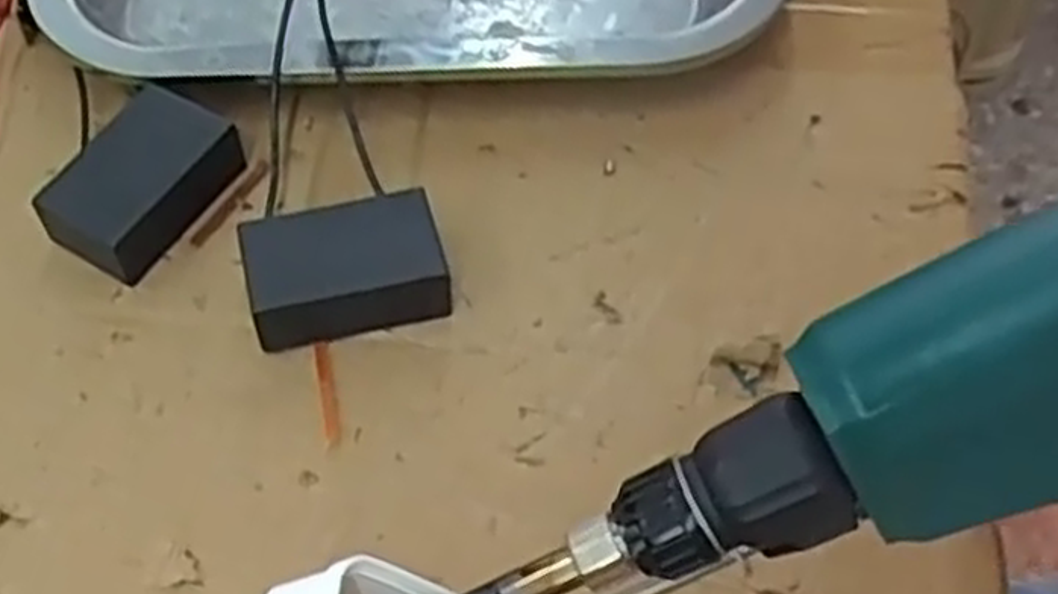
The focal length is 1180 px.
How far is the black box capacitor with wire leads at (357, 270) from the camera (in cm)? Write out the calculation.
Edge pixels: (247, 290), (443, 249)
Real size ≈ 4.9 cm
Size in pixels = √((443 − 247)² + (290 − 249)²) = 200 px
Distance = focal length × real size ÷ size in pixels = 1180 × 4.9 ÷ 200 = 28.9 cm
